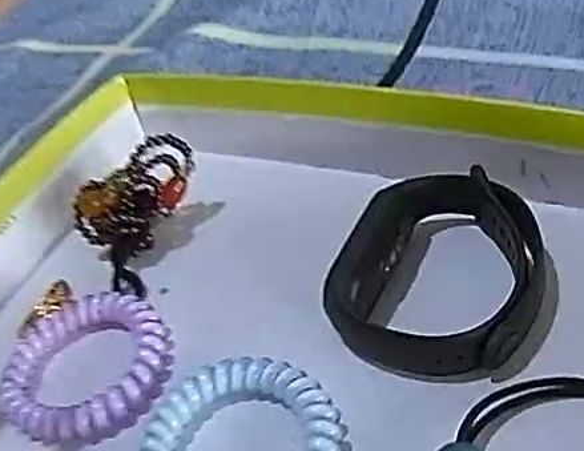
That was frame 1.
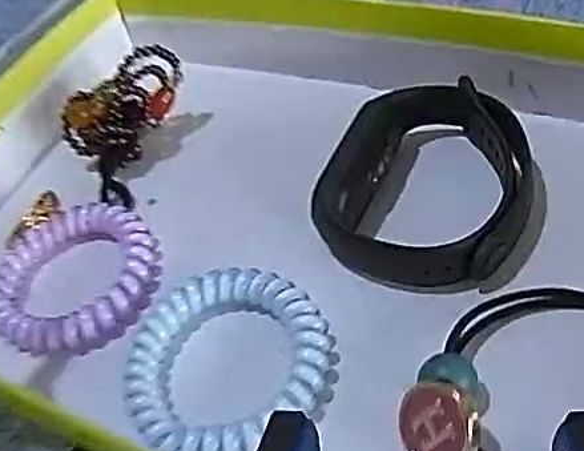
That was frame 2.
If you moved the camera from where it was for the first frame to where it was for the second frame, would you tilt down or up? Down
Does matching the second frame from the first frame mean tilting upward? No
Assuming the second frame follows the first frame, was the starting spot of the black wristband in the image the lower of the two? Yes
